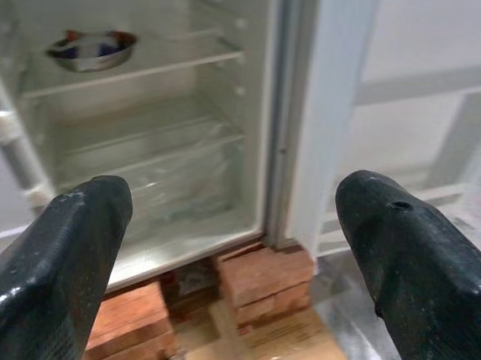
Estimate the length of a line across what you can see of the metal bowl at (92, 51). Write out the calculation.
Actual size ≈ 14.9 cm
Edges: (45, 51), (132, 51)
Size in the image = 132 - 45 = 87 px
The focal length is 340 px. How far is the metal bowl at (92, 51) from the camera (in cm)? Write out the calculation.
Distance from the camera = focal length * actual size / size in the image = 340 * 14.9 / 87 = 58.2 cm
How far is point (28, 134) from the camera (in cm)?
51.4
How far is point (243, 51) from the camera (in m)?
0.62
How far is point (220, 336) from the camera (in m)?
0.87
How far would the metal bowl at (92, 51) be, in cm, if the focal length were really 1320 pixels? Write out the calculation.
Distance from the camera = focal length * actual size / size in the image = 1320 * 14.9 / 87 = 226.1 cm
